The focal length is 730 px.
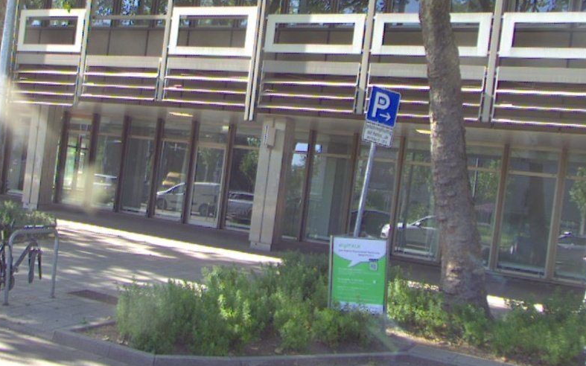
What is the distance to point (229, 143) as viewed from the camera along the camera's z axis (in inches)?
850

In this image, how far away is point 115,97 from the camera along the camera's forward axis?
18282 mm

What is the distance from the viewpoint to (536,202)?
23533mm

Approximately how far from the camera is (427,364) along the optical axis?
865 centimetres

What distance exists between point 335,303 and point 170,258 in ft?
21.5

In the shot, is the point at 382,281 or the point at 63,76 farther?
the point at 63,76

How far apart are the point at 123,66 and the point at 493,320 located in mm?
11196

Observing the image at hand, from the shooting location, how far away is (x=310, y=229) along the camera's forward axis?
69.9ft

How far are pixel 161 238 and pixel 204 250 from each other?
1819 mm

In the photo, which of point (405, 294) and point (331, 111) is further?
point (331, 111)

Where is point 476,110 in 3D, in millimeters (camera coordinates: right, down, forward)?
(3749, -1441, 16203)

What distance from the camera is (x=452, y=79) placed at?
10503 mm

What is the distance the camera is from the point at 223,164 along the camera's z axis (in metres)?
24.0

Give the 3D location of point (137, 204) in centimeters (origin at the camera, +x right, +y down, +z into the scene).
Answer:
(-564, 77, 2604)

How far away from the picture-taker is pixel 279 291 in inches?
430

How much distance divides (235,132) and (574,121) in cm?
983

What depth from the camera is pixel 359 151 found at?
20.4 m

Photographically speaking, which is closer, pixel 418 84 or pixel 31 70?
pixel 418 84

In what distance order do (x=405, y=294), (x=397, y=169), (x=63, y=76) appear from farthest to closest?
(x=397, y=169)
(x=63, y=76)
(x=405, y=294)

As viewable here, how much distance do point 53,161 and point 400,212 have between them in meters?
10.0

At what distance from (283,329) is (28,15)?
46.9 ft

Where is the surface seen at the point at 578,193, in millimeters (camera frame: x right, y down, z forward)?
(8158, 325, 23145)

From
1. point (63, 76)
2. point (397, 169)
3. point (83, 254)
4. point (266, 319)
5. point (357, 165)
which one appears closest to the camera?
point (266, 319)
